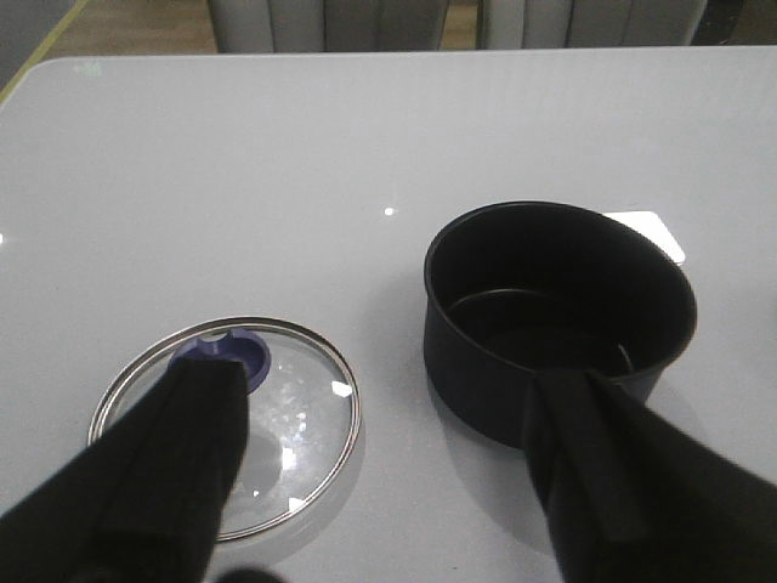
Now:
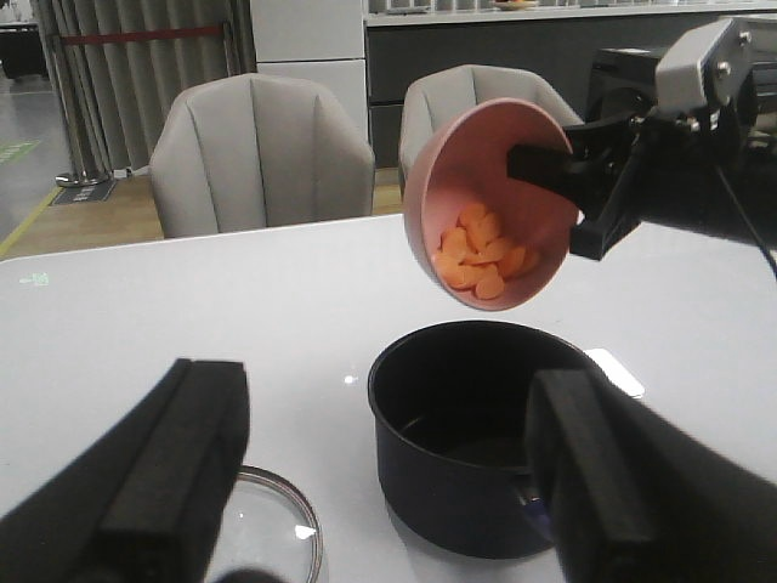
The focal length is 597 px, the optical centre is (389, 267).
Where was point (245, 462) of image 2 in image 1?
[290, 316]
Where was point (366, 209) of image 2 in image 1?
[434, 37]
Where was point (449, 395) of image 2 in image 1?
[505, 275]
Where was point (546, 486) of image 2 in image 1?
on the gripper
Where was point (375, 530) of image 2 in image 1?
[414, 403]
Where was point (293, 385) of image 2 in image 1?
[342, 241]
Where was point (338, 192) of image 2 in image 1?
[406, 13]
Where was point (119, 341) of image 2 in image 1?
[168, 168]
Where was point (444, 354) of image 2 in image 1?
[508, 234]
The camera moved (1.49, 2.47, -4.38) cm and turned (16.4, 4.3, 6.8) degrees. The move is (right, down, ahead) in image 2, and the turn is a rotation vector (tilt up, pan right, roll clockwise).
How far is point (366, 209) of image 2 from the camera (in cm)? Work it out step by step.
In image 1: (434, 37)
Lens distortion: small
Without the rotation = (434, 37) rotated by (-16.4, -4.3, -6.8) degrees = (372, 217)
Disparity in y = 217 - 209 = 8 px, too small to triangulate
Estimated depth: about 127.0 cm
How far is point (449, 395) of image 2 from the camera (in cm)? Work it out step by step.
In image 1: (505, 275)
Lens distortion: small
Without the rotation = (505, 275) rotated by (-16.4, -4.3, -6.8) degrees = (473, 438)
Disparity in y = 438 - 395 = 43 px
Pixels from centre = 438 - 267 = 171 px
Depth = (focal length * move down - pixels from centre * move ahead) / disparity = (597 * 2.47 - 171 * (-4.38)) / 43 = (1474.59 - (-748.98)) / 43 = 2223.57 / 43 = 51.7 cm
